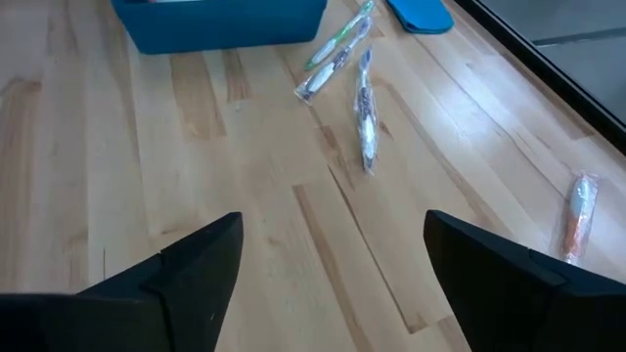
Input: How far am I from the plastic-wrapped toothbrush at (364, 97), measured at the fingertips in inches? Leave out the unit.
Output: 12
